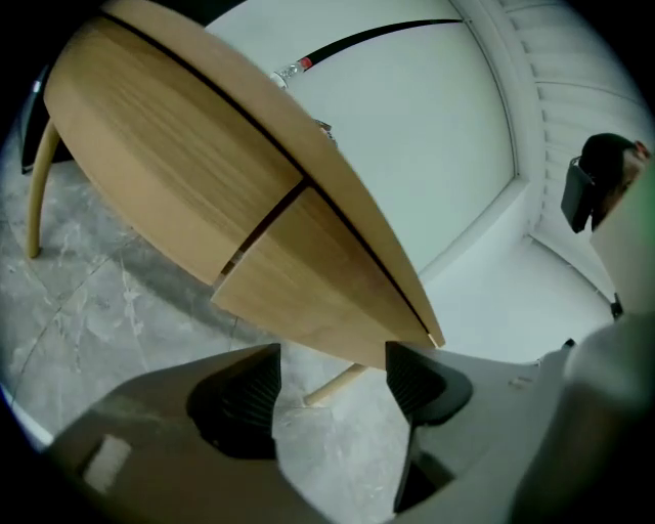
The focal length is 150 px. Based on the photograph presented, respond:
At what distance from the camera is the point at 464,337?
46.42 inches

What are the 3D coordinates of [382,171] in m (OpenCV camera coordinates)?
(0.331, -0.596, 0.879)

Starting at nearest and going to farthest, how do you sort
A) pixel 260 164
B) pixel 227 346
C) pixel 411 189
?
pixel 260 164 → pixel 227 346 → pixel 411 189

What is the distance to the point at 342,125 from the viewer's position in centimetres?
71.6

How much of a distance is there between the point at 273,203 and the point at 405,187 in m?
1.131

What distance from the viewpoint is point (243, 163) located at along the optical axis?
7.5 cm

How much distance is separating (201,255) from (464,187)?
165.3 cm

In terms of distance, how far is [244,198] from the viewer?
87mm

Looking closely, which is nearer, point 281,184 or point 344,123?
point 281,184

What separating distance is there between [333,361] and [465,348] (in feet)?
4.780

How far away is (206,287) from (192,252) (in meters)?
0.425

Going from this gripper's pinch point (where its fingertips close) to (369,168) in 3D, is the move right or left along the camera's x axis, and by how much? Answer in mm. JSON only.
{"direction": "right", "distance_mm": 238}

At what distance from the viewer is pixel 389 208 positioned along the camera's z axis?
100.4cm

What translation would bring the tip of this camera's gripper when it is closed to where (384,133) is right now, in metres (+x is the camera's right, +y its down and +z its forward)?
(0.322, -0.858, 0.645)

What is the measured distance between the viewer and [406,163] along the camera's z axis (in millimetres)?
863

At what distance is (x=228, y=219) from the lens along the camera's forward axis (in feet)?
0.304

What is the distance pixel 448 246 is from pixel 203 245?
1.670 meters

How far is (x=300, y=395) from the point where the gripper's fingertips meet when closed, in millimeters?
501

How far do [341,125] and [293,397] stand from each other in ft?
4.214

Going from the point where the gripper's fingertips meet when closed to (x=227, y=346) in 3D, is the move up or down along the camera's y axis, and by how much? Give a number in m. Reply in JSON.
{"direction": "down", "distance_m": 0.185}

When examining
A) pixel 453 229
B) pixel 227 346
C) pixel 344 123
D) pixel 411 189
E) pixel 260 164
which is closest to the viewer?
pixel 260 164

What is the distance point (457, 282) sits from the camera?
4.321ft

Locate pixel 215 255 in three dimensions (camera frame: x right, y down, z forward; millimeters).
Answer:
(-91, -7, 105)

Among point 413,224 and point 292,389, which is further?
point 413,224

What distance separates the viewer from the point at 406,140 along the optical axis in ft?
2.570

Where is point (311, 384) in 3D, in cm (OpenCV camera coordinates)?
(-7.1, 44.7, 48.4)
